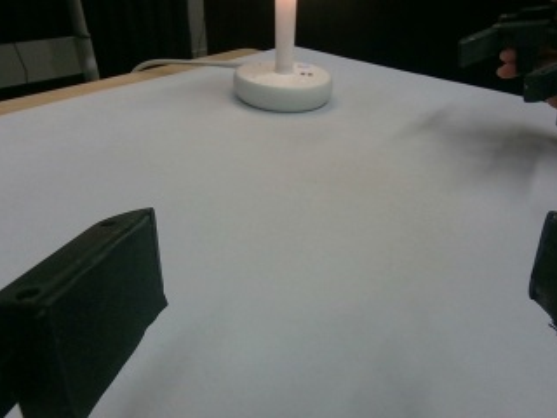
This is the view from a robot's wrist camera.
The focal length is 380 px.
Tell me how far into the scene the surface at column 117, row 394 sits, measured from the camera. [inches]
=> 6.3
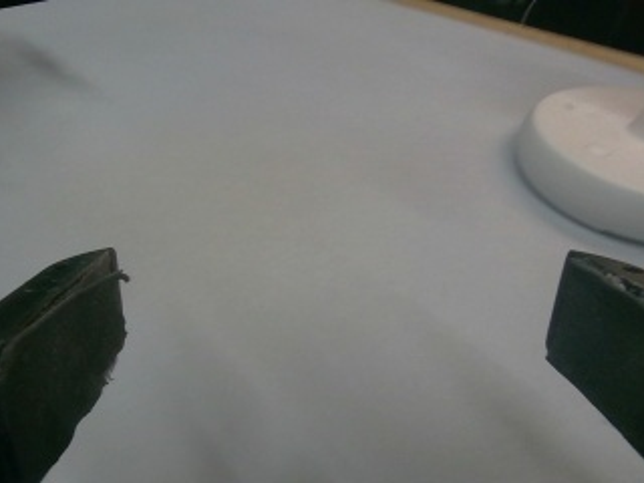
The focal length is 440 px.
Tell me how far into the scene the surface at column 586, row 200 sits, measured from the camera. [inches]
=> 8.6
